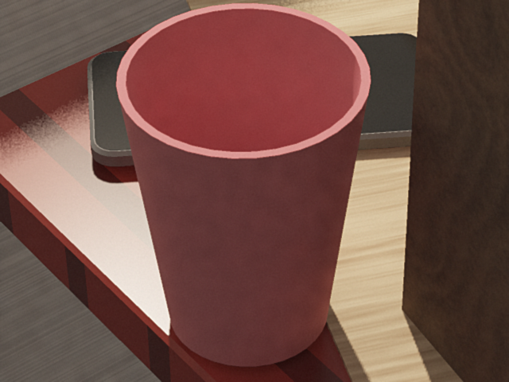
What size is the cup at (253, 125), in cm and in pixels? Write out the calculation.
Actual size ≈ 12.5 cm
Endpoints: (226, 5), (304, 348)
Size in pixels = √((304 - 226)² + (348 - 5)²) = 352 px
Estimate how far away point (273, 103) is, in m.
0.649
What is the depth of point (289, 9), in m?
0.628
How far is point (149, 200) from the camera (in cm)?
61.0
